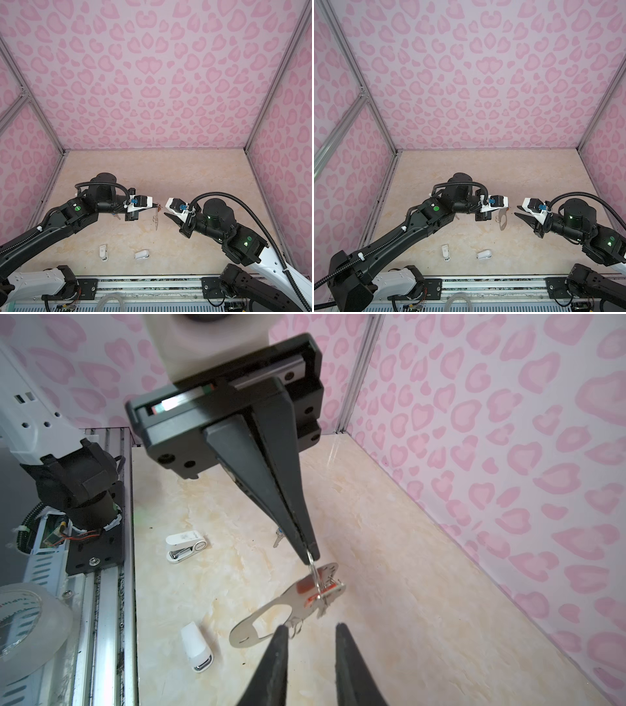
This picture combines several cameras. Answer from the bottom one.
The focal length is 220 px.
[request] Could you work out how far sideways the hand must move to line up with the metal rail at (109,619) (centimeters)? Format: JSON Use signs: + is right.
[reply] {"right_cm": -29.3}
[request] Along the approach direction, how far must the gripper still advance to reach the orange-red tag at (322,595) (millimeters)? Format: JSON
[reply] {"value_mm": 33}
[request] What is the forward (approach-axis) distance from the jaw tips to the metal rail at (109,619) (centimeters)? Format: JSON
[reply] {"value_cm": 16.0}
